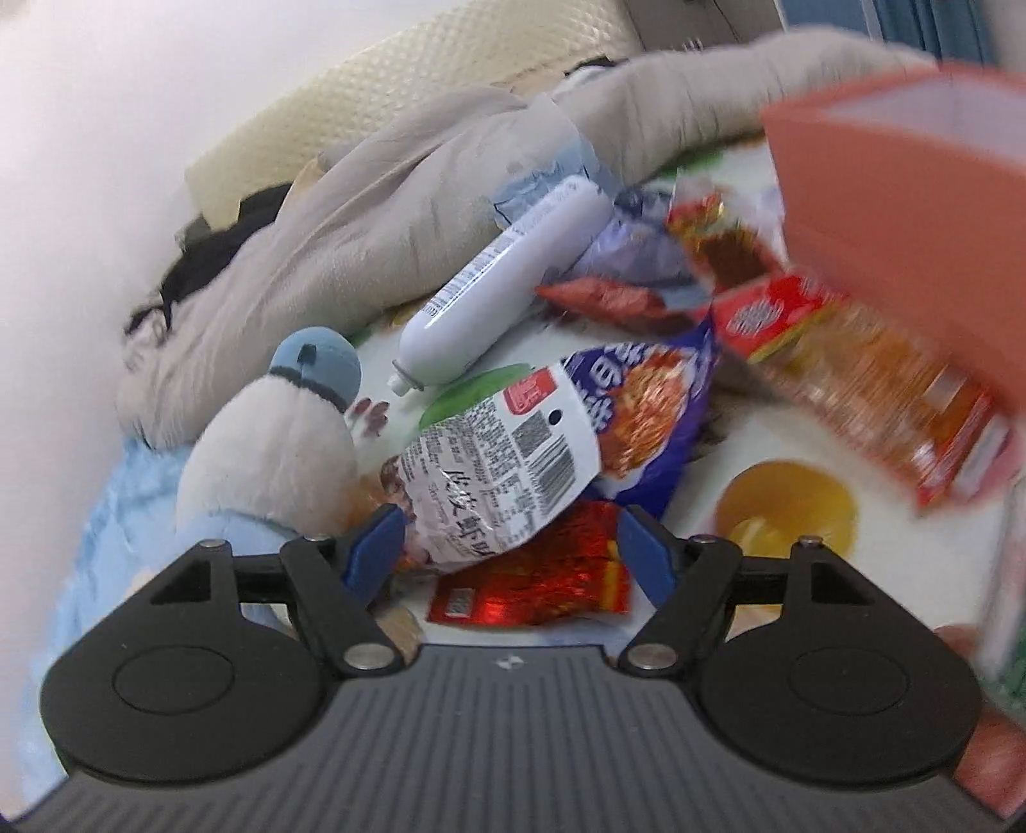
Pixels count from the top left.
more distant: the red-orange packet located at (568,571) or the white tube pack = The white tube pack
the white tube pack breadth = 5.7 cm
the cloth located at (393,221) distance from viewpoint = 49.9 cm
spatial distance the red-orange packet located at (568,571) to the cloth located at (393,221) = 44.1 cm
